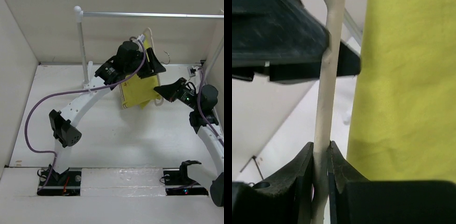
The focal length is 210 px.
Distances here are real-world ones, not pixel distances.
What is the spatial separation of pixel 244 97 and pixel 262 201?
32.62 inches

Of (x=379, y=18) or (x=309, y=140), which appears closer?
(x=379, y=18)

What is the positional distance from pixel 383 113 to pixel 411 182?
4.88 inches

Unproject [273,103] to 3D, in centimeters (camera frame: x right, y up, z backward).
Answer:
(-29.4, 3.6, -84.6)

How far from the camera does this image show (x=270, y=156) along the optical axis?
2.602 ft

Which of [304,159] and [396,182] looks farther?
[304,159]

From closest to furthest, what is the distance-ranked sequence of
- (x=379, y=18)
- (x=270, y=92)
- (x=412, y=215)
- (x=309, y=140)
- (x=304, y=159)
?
1. (x=412, y=215)
2. (x=304, y=159)
3. (x=379, y=18)
4. (x=309, y=140)
5. (x=270, y=92)

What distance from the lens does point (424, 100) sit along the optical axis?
17.1 cm

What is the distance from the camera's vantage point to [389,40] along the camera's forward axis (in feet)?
0.498

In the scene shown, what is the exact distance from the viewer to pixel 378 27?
15.0cm

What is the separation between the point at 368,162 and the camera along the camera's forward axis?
0.162m

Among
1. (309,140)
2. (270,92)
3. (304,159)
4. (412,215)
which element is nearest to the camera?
(412,215)

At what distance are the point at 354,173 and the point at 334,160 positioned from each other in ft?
0.061

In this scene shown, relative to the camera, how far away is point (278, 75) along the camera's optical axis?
0.550ft

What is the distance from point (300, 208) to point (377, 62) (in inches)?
4.40

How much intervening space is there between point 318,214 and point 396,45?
12.5 centimetres

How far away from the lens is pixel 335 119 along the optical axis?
26.61 inches

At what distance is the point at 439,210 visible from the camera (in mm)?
31

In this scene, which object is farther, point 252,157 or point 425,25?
point 252,157

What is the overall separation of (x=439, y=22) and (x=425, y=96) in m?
0.057

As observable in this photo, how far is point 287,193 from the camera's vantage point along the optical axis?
0.059m

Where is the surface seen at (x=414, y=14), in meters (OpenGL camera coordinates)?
(0.051, 0.071, -0.155)

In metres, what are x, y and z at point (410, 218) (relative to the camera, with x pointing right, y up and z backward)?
(0.010, -0.016, -0.030)
